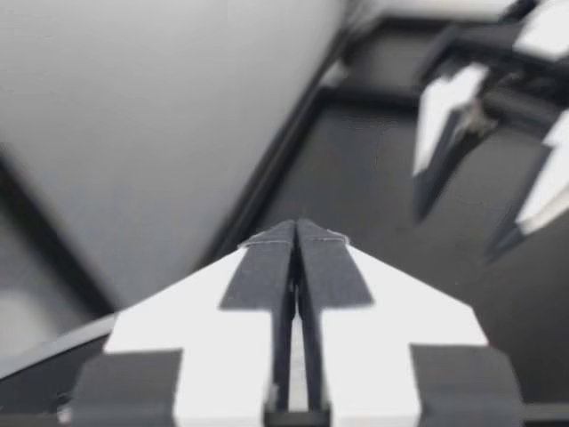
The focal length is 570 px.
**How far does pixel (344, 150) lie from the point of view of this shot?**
64.0 centimetres

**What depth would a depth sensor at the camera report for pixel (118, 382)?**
5.6 centimetres

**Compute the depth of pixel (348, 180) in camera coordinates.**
61.2 centimetres

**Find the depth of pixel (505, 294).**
49.7 centimetres

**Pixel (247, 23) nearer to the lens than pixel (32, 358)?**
No

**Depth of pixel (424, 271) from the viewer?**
52.4 centimetres

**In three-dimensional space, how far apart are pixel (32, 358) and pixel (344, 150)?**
46.0 centimetres

